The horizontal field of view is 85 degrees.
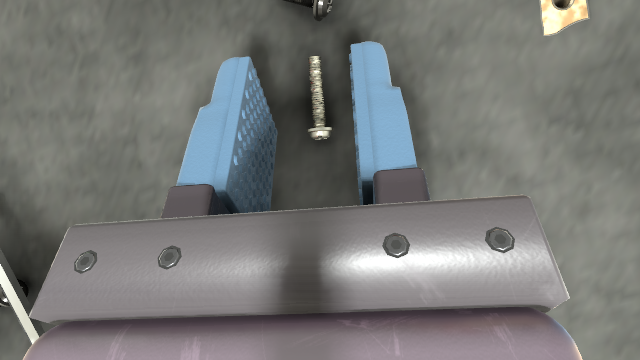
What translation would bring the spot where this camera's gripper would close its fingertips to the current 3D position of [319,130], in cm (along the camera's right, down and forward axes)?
(0.4, 1.0, 2.3)

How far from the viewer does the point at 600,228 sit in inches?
6.05

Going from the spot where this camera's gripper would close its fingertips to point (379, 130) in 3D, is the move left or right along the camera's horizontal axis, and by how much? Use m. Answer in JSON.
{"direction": "right", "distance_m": 0.019}

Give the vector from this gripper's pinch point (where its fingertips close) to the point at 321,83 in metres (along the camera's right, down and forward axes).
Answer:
(0.005, -0.011, 0.027)

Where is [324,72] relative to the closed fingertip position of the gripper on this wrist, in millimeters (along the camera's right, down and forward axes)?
(6, -17, 31)

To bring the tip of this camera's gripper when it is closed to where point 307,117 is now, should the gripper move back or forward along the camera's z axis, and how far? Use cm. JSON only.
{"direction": "forward", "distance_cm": 3.4}

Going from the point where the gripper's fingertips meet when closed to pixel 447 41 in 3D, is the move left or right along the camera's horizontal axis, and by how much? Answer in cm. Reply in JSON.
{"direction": "right", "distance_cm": 5.9}

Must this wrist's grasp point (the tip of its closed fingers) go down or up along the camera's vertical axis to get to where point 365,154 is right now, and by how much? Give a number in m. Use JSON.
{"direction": "down", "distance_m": 0.025}

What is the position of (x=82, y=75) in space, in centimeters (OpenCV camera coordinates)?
(-11.5, -5.1, 17.1)

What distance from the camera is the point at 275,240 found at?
6.7cm

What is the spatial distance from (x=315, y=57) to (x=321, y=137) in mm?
35

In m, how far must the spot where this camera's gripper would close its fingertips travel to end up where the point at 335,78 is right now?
0.04

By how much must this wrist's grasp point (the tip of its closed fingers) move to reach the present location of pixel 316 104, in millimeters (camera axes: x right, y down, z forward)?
(2, -2, 26)

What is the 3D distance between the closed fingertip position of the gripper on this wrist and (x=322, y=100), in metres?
0.03

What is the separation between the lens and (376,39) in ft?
0.51

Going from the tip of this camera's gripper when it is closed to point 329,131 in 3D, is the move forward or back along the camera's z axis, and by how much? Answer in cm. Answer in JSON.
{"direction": "forward", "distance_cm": 2.6}

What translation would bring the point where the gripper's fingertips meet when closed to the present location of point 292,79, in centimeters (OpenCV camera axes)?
(-0.9, -1.5, 3.3)

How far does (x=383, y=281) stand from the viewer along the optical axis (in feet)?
0.20
